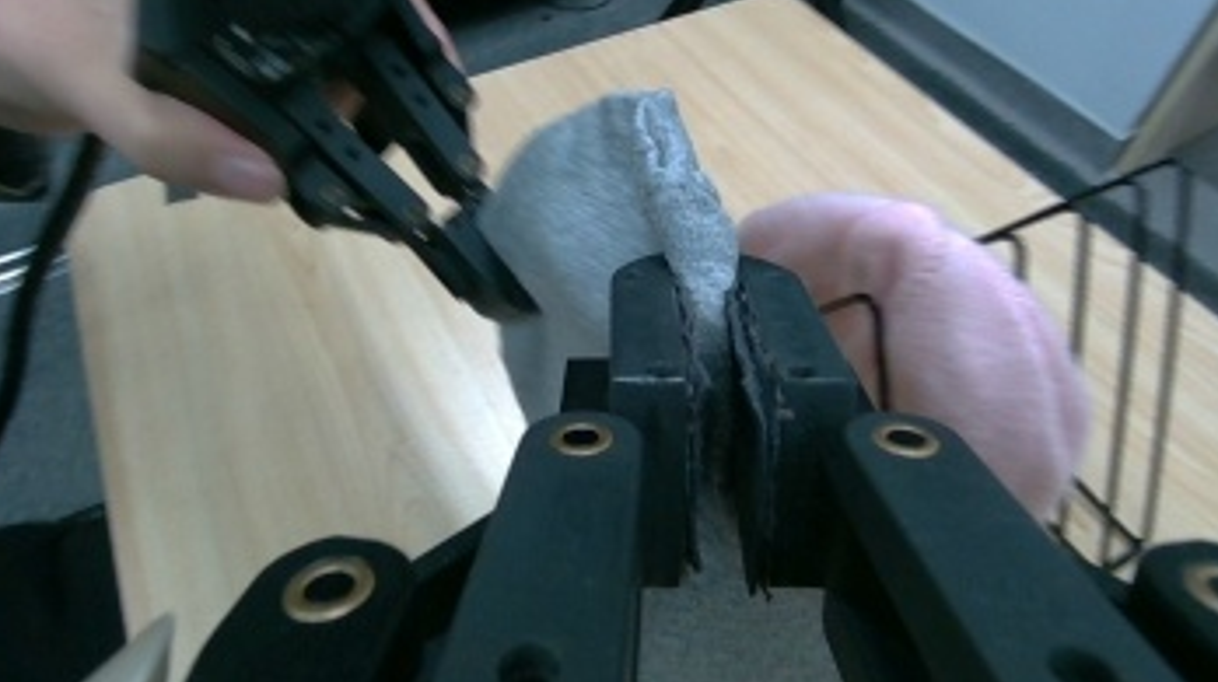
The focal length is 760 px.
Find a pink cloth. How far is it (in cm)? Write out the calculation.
Location: (985, 375)
Endpoints: (768, 210), (1087, 438)
Apparent size = sqrt((1087 - 768)^2 + (438 - 210)^2) = 392 px
Physical size: about 12.3 cm
Distance from the camera = focal length * physical size / apparent size = 760 * 12.3 / 392 = 23.8 cm
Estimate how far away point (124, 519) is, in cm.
35.9
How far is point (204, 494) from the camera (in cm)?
36.9
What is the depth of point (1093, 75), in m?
1.406
